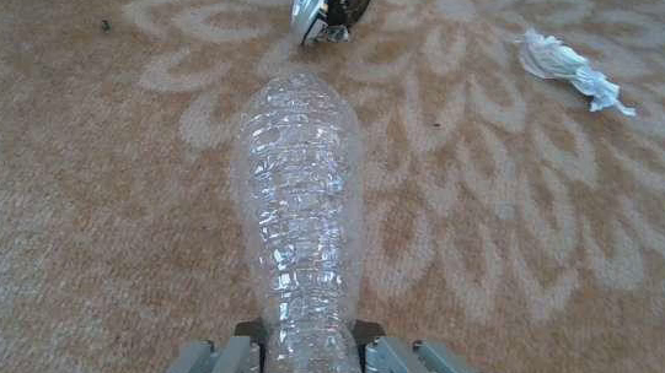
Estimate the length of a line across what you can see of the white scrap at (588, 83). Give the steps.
Real size ≈ 9.0 cm
Edge pixels: (520, 41), (634, 112)
Size in pixels = √((634 - 520)² + (112 - 41)²) = 134 px
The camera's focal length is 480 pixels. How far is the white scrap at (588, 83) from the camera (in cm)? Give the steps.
Distance = focal length × real size / size in pixels = 480 × 9.0 / 134 = 32.2 cm
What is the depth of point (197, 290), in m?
0.24
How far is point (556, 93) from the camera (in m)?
0.32
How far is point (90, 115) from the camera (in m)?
0.28
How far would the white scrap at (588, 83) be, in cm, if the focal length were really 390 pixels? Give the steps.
Distance = focal length × real size / size in pixels = 390 × 9.0 / 134 = 26.2 cm
